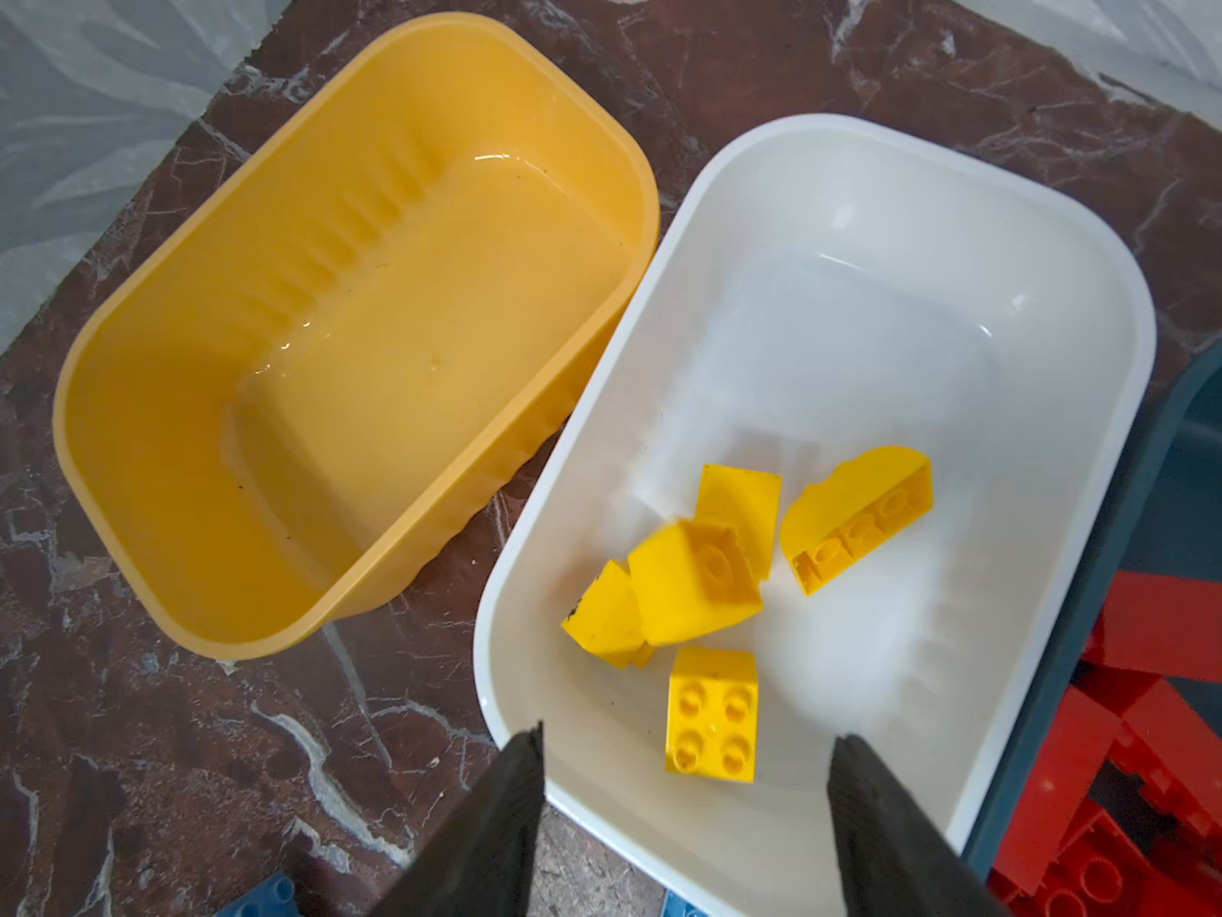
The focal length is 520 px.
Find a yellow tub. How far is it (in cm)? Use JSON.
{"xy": [344, 351], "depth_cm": 26.9}
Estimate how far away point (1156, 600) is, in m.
0.180
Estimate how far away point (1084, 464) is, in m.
0.165
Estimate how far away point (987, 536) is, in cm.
19.7
